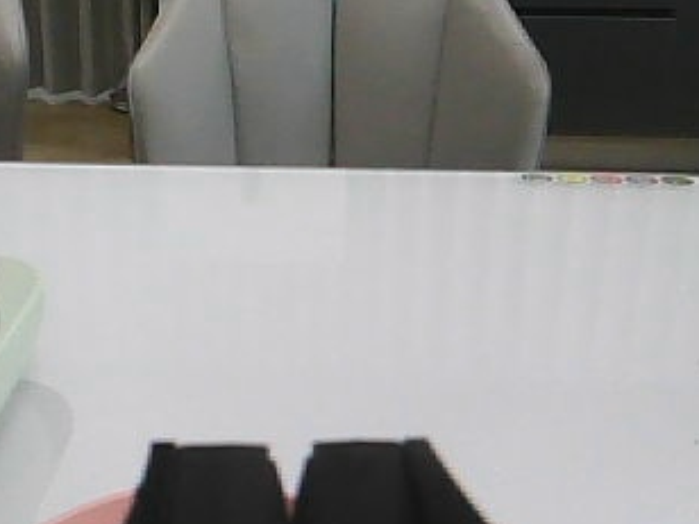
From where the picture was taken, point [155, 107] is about 49.6 inches away.
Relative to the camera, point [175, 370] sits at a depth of 23.3 inches.
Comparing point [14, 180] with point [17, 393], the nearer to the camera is point [17, 393].
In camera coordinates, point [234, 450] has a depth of 4.3 inches.
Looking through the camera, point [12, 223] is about 31.0 inches away.
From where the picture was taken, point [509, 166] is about 50.5 inches away.
